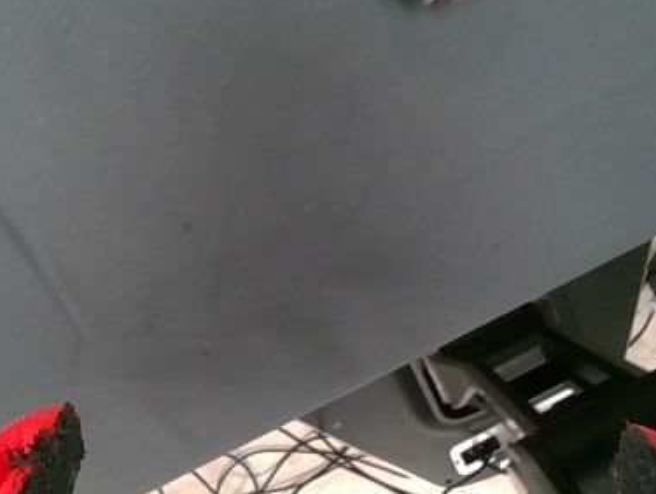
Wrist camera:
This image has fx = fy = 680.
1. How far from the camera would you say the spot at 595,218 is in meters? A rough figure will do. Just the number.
0.24
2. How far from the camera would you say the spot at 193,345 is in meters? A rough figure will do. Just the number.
0.22
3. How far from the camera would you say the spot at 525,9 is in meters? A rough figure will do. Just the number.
0.21
